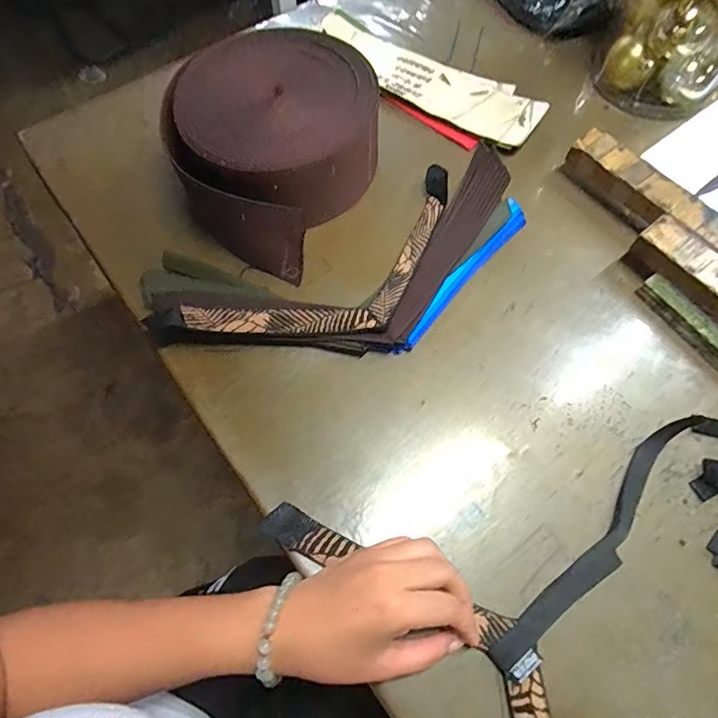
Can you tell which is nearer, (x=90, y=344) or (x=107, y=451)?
(x=107, y=451)

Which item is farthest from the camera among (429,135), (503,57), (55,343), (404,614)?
(55,343)

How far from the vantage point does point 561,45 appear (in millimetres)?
607

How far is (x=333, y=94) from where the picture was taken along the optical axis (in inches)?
17.54

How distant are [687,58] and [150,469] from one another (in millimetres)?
1183

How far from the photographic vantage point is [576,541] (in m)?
0.350

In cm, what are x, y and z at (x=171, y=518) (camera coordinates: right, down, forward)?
(-41.8, 35.4, 104.8)

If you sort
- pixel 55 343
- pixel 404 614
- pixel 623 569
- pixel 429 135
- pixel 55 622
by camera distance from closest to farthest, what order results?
pixel 404 614 < pixel 55 622 < pixel 623 569 < pixel 429 135 < pixel 55 343

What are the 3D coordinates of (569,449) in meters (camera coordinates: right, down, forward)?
(0.170, 0.073, 0.380)

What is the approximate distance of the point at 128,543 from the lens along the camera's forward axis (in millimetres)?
1024

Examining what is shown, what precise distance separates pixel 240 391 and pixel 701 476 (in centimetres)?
37.9

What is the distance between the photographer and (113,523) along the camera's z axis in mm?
1043

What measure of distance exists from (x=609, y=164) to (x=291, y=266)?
12.73 inches

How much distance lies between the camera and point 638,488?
36.7 centimetres

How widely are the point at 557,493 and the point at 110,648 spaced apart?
0.331 meters

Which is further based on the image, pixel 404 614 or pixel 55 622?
pixel 55 622

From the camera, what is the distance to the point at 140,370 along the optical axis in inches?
48.19

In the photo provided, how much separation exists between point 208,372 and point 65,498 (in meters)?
0.913

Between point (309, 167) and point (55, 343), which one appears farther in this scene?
point (55, 343)

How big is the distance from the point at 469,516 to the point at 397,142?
15.44 inches

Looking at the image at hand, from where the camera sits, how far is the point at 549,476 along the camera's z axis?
1.221ft

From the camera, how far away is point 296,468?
1.243 feet

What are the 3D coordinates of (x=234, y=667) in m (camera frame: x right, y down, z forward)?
(-0.077, 0.191, 0.291)
